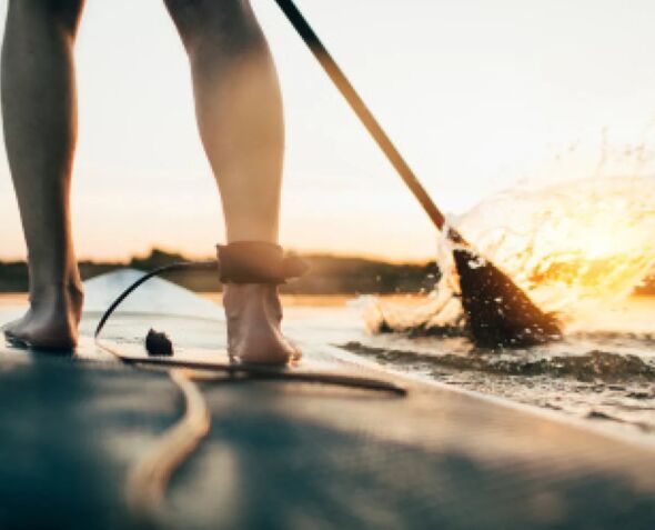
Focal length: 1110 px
Can you tell how far the paddle blade is from the camera?
A) 1.09 m B) 2.06 m

B

